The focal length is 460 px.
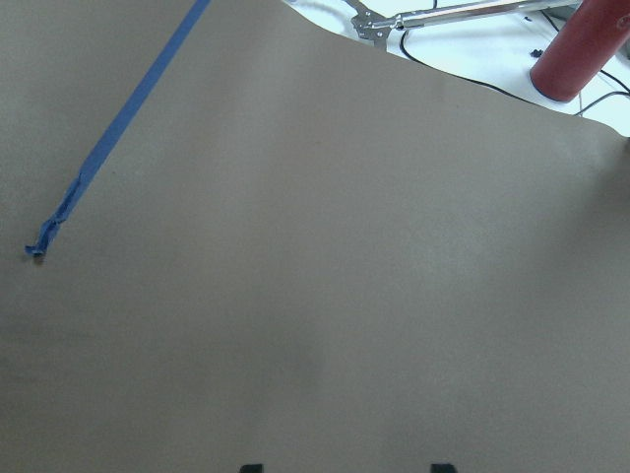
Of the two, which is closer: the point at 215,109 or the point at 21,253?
the point at 21,253

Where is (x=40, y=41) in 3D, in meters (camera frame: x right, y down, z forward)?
(-0.187, -0.134, 0.310)

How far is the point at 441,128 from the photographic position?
348 mm

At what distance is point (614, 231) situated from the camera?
0.33 metres

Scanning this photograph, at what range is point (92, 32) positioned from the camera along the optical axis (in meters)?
0.32

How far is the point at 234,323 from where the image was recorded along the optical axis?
0.799 feet

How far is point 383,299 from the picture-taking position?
0.27 metres

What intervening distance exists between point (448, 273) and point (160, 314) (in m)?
0.17

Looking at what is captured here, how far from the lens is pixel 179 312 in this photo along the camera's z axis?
0.788 ft

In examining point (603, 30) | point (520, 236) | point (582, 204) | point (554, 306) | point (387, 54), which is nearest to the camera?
point (554, 306)

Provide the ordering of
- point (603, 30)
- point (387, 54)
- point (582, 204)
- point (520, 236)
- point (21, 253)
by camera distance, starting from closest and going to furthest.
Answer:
1. point (21, 253)
2. point (520, 236)
3. point (582, 204)
4. point (387, 54)
5. point (603, 30)

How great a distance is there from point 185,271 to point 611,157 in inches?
13.61

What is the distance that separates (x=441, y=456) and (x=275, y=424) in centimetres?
8.6

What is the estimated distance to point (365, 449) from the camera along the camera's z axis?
22.5 centimetres

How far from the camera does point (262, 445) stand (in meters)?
0.22

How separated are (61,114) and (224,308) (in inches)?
6.45

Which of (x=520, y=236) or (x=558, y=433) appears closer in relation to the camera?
(x=558, y=433)

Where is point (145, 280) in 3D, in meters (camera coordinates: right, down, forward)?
(-0.091, 0.022, 0.245)

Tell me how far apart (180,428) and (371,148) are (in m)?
0.21

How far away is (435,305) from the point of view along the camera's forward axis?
27.3 centimetres

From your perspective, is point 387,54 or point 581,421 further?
point 387,54

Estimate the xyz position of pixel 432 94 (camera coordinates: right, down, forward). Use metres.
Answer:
(0.094, -0.116, 0.366)

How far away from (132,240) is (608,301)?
301mm
